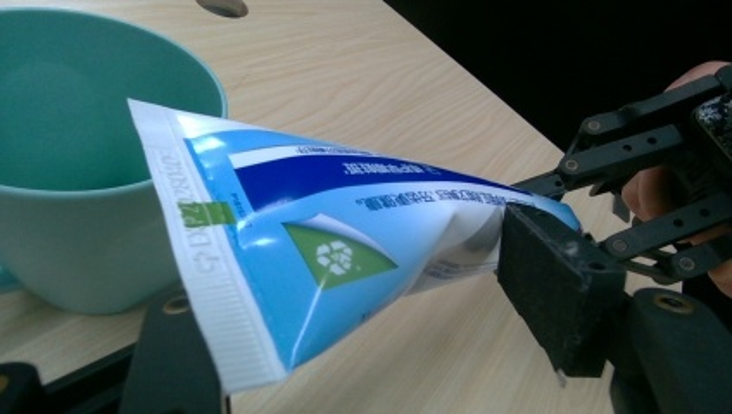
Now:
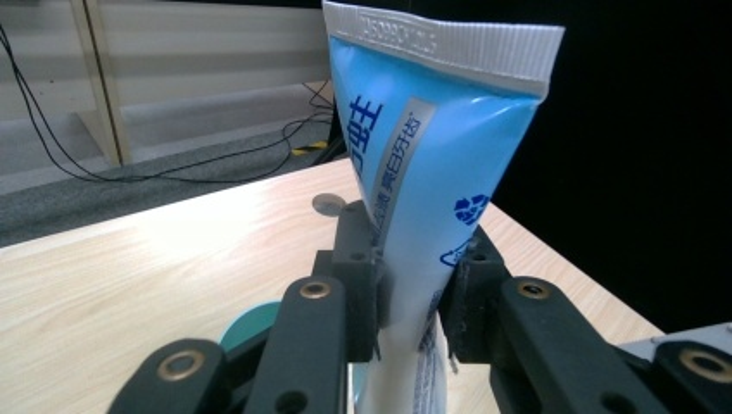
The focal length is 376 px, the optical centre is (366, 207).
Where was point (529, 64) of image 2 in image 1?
moved
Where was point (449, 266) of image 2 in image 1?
moved
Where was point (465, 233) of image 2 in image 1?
moved
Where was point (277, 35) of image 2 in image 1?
out of view
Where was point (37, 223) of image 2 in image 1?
out of view
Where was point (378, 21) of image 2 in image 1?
moved
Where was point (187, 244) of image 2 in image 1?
out of view
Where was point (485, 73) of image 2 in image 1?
moved
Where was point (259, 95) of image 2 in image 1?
out of view
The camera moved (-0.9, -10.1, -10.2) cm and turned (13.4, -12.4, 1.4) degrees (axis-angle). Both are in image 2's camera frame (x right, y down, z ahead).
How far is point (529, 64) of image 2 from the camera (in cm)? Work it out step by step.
In image 1: it moved, so can't triangulate
Depth ≈ 5.9 cm
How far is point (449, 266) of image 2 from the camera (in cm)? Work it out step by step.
In image 1: it moved, so can't triangulate
Depth ≈ 8.1 cm
